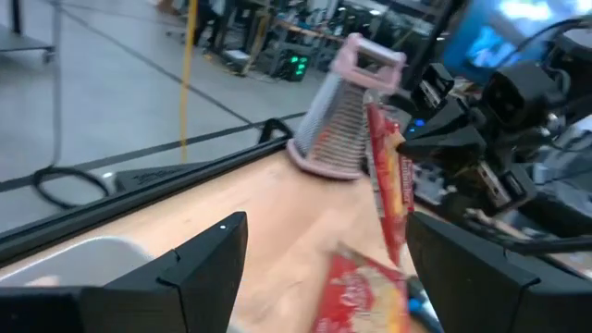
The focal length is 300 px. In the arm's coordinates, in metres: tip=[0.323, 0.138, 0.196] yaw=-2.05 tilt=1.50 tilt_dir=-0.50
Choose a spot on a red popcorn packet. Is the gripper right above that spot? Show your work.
Red popcorn packet: at (363, 308)
Spot straight below the gripper: below the picture
Error right in the picture ≈ 0.126 m
Error up in the picture ≈ 0.141 m
Picture right, in the arm's axes = (cos(yaw), sin(yaw)) = (cos(-2.05), sin(-2.05)) = (-0.461, -0.887)
Picture up, in the arm's axes = (-sin(yaw), cos(yaw)) = (0.887, -0.461)
Move = error right · picture right + error up · picture up = 0.126 · (-0.461, -0.887) + 0.141 · (0.887, -0.461) = (0.067, -0.177) m
Goal = tip + move = (0.323, 0.138) + (0.067, -0.177) = (0.390, -0.039) m
Distance to move = √(0.067² + (-0.177)²) = 0.189 m
Lined up (within 0.02 m)? 0.189 ≥ 0.02, so no
